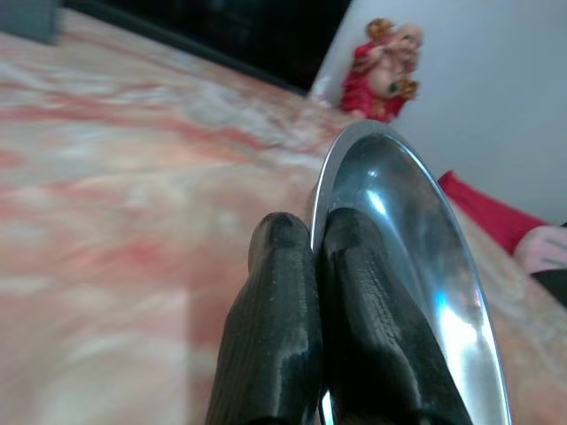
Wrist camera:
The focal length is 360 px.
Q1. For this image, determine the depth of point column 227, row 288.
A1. Around 0.244 meters.

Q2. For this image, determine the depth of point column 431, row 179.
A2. Around 0.210 meters.

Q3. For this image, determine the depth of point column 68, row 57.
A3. Around 0.453 meters.

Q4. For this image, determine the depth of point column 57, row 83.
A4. Around 0.382 meters.

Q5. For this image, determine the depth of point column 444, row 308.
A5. Around 0.214 meters.

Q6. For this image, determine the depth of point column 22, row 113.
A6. Around 0.309 meters.

